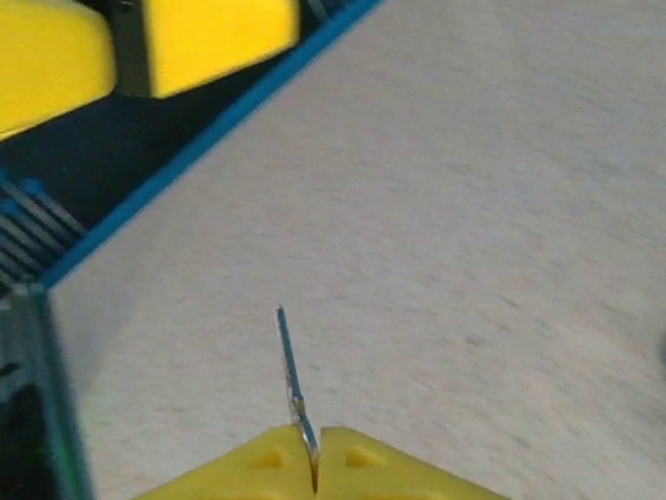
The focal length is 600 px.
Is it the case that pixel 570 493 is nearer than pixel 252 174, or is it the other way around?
pixel 570 493

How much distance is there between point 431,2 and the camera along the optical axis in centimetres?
68.7

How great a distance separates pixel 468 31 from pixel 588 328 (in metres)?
0.374

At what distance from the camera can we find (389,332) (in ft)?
1.373

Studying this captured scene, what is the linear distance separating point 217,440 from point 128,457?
0.087m

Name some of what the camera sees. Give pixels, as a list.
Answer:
- key [292,378]

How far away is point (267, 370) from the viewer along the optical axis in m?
0.451

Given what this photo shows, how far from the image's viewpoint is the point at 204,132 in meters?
0.792

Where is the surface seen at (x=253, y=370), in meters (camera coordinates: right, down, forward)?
(-0.061, 0.092, 0.458)

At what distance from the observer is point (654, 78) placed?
17.55 inches

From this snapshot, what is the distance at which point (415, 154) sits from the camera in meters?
0.528

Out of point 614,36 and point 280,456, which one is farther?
point 614,36

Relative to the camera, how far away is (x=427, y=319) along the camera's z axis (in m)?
0.408

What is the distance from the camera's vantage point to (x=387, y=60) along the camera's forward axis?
2.147 feet

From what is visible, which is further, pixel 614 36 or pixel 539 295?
pixel 614 36

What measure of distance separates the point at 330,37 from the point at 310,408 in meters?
0.534

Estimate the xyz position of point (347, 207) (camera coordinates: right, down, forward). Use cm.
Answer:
(1.2, -3.7, 52.6)

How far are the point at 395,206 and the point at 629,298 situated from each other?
200mm
